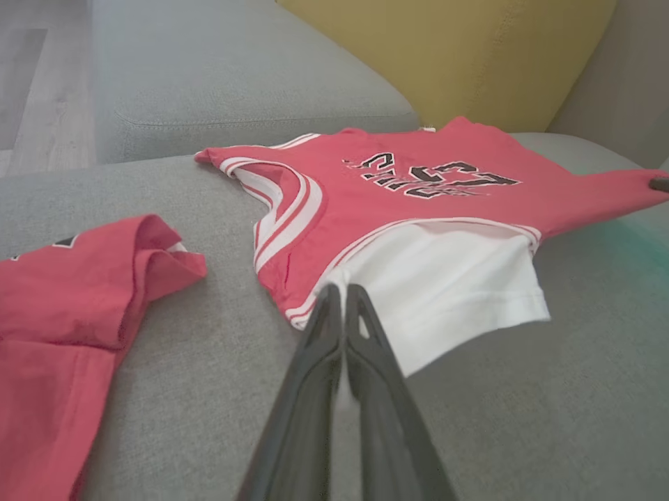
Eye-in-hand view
Measured from the camera, pixel (126, 377) is 179 millimetres away.
Between pixel (74, 39) and pixel (120, 70), the one more in the foreground is pixel (120, 70).
In camera coordinates, pixel (189, 371) has a depth of 187 millimetres.
Of pixel (270, 337) and pixel (651, 182), the camera is farther from pixel (651, 182).
